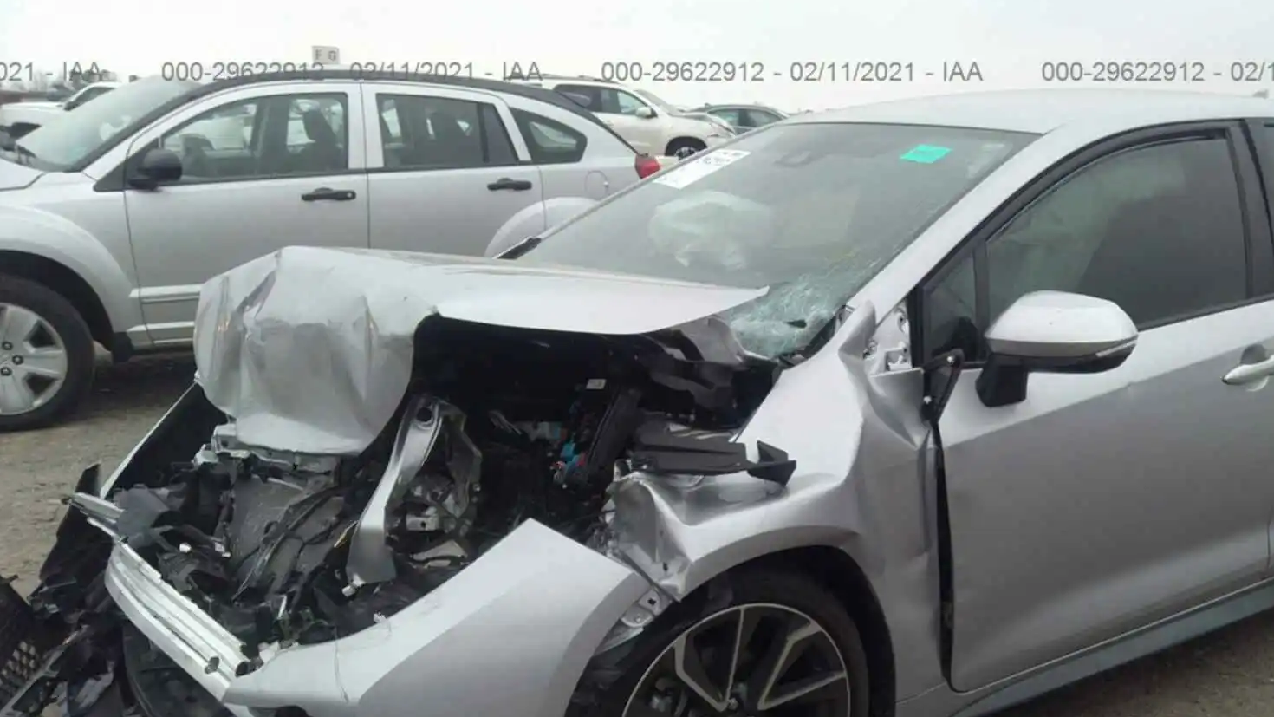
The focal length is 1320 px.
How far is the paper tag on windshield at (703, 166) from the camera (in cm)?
381.2
